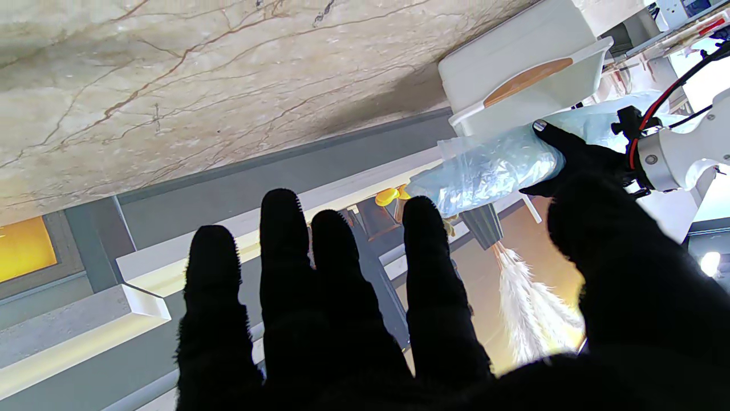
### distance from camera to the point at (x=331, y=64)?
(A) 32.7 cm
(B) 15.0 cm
A

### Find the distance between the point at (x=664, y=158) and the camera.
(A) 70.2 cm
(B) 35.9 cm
B

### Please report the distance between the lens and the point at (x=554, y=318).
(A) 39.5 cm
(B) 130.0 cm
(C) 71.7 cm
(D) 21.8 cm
C

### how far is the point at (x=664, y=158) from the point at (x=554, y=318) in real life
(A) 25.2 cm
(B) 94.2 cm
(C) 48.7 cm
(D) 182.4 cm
C

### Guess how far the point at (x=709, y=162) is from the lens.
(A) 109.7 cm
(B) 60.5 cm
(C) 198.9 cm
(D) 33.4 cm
D

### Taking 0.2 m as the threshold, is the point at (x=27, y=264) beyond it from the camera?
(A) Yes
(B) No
A

